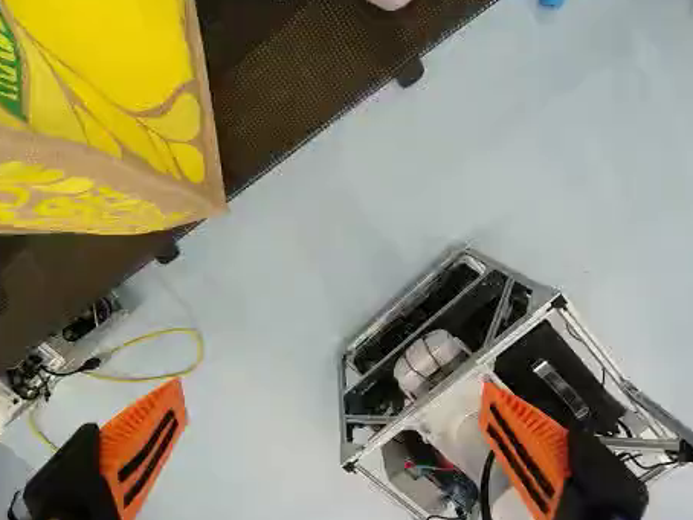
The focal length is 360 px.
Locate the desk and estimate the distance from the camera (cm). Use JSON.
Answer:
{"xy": [275, 38], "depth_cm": 45.9}

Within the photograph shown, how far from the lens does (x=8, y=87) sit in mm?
254

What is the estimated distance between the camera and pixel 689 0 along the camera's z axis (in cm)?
105.2

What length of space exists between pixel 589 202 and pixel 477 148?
393 millimetres

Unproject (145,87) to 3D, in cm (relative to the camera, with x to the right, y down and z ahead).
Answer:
(-20.2, -17.1, 38.4)

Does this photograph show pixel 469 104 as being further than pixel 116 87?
Yes

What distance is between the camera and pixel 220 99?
1.546 feet

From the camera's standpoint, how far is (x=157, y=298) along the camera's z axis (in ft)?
3.72

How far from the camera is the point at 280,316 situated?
1.17 meters

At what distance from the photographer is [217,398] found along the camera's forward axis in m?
1.23

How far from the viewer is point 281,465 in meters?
1.30

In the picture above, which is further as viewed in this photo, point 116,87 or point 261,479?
point 261,479

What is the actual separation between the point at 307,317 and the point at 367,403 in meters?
0.40

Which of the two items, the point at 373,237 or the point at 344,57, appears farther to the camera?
the point at 373,237

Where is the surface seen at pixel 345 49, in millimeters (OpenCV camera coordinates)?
(-2, -243, 464)

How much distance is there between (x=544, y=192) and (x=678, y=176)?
40.3 centimetres

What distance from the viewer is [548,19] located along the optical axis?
1053 millimetres

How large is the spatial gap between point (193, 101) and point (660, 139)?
1291 mm
